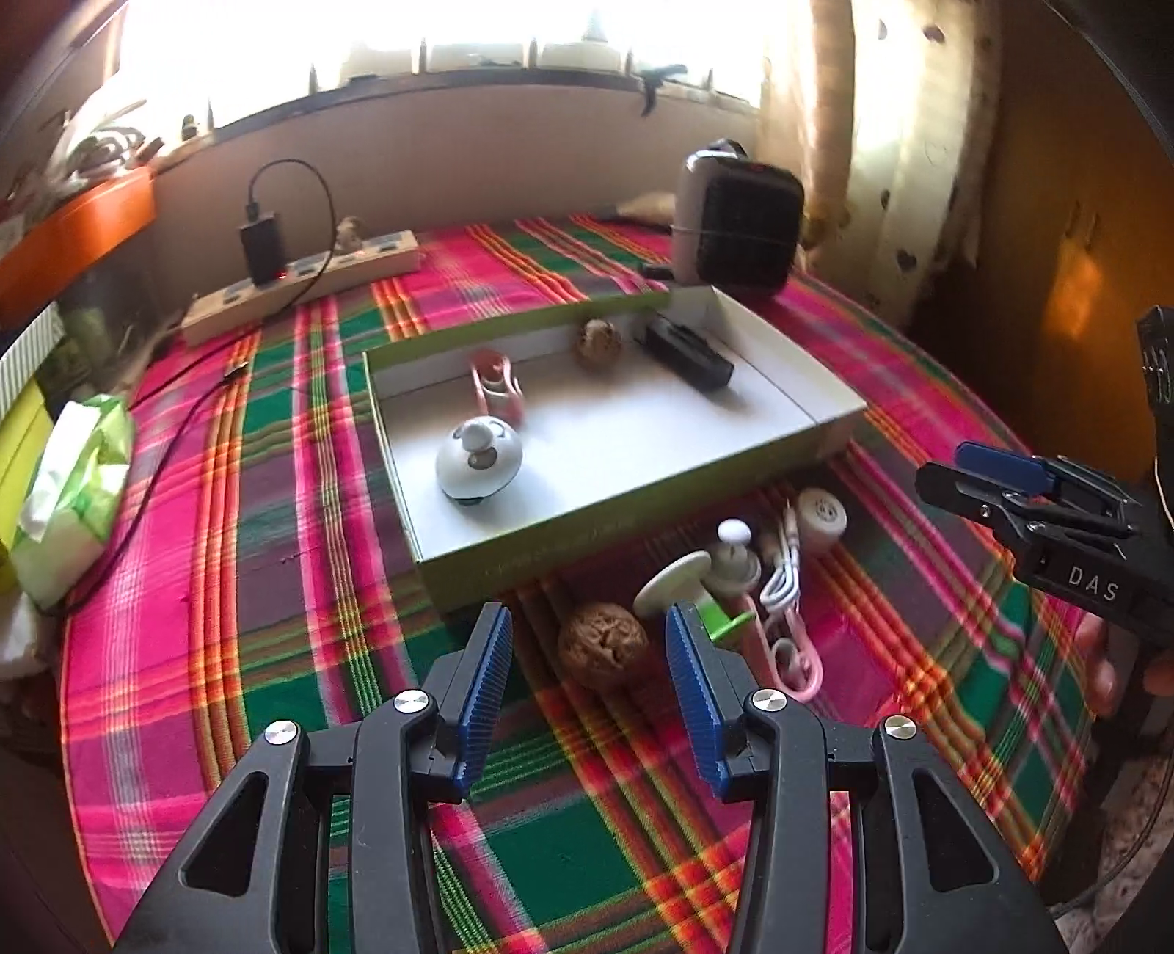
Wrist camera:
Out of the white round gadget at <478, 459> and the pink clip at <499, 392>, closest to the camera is the white round gadget.
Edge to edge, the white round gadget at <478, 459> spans 4.0 centimetres.
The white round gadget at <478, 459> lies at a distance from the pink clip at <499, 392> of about 6.0 centimetres.
